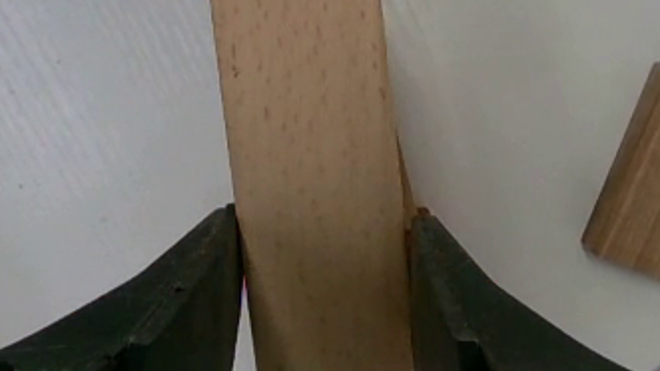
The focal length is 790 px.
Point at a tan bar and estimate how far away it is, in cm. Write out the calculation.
Pixel: (300, 126)
Opposite edges: (227, 147), (394, 128)
Apparent size = √((394 - 227)² + (147 - 128)²) = 168 px
Real size ≈ 2.9 cm
Distance from the camera = focal length × real size / apparent size = 790 × 2.9 / 168 = 13.6 cm
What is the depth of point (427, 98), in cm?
23.5
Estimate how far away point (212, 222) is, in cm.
13.6
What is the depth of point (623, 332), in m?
0.240
